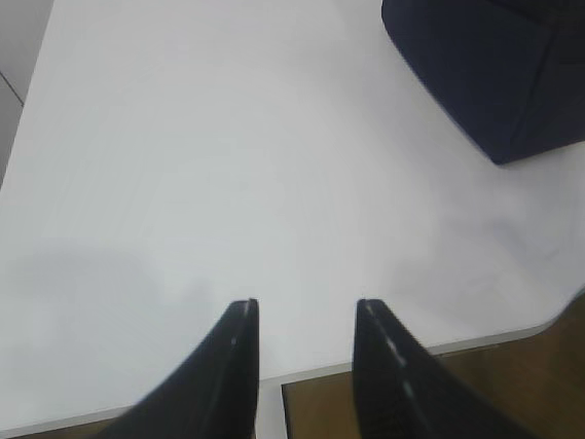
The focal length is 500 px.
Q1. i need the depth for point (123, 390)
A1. About 0.339 metres.

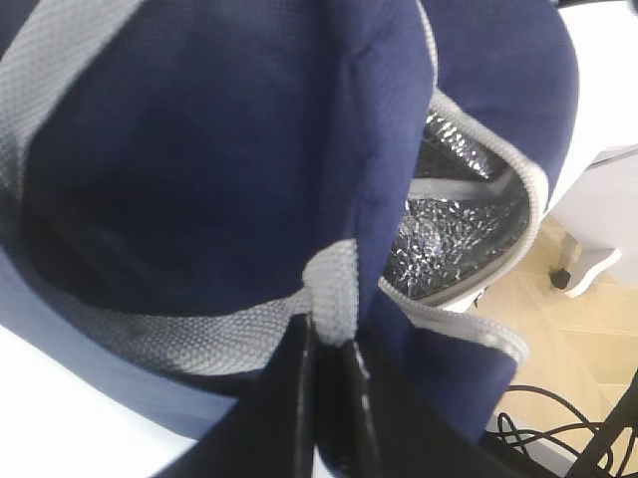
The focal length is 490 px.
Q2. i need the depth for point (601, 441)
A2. About 0.529 metres.

